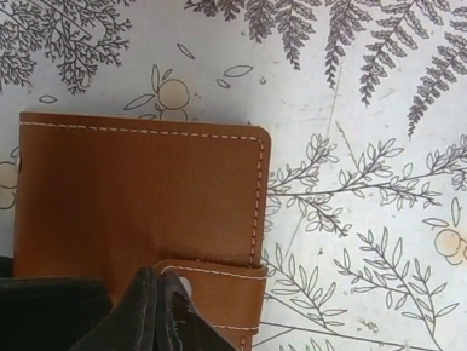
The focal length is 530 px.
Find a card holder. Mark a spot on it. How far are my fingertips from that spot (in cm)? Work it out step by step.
Where the fingertips would meet: at (158, 283), depth ≈ 14.9 cm
Card holder: at (139, 189), depth ≈ 15.8 cm
Forward = object depth - fingertip depth = 15.8 - 14.9 = 0.9 cm
Right of the fingertips ≈ -0.6 cm
Down from the fingertips ≈ -2.7 cm
Total distance = √(forward² + right² + down²) = √(0.9² + (-0.6)² + (-2.7)²) = 2.9 cm
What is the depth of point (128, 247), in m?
0.162
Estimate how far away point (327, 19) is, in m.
0.165
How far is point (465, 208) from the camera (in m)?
0.174
